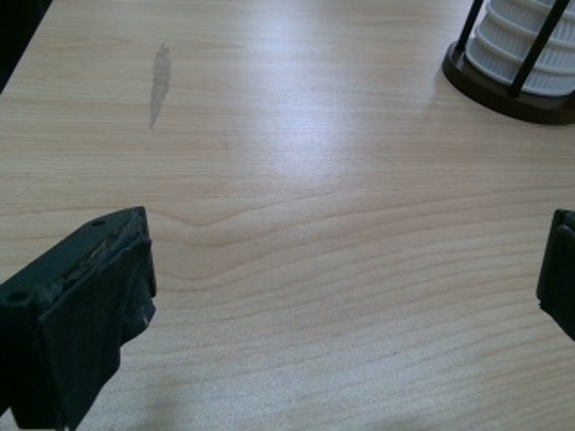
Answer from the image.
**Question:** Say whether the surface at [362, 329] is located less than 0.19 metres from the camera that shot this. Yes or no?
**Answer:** yes

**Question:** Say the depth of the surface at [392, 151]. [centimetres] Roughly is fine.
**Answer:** 20 centimetres

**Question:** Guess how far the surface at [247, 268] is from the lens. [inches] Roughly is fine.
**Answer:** 6 inches

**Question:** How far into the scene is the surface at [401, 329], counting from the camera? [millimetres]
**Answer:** 131 millimetres

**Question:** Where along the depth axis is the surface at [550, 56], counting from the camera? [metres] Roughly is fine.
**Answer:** 0.23 metres

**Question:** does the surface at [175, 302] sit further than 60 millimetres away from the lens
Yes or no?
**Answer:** yes

